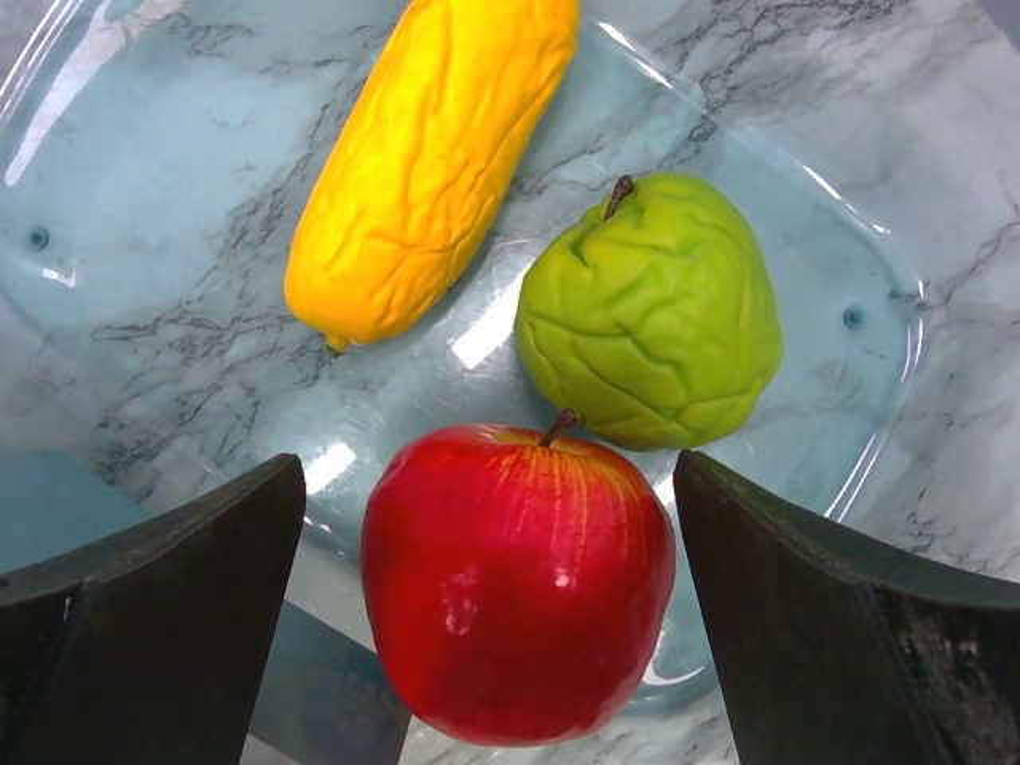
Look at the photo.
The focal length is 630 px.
**Question:** If you widened the canvas to add room next to the wrinkled green fruit at (651, 311) on the side away from the long yellow fruit at (431, 160), which edge would you extend, left or right?
Options: right | left
**Answer:** right

**Question:** When swapping the wrinkled green fruit at (651, 311) and the long yellow fruit at (431, 160), which object travels toward the right of the frame: the long yellow fruit at (431, 160) or the wrinkled green fruit at (651, 311)?
Options: the wrinkled green fruit | the long yellow fruit
**Answer:** the long yellow fruit

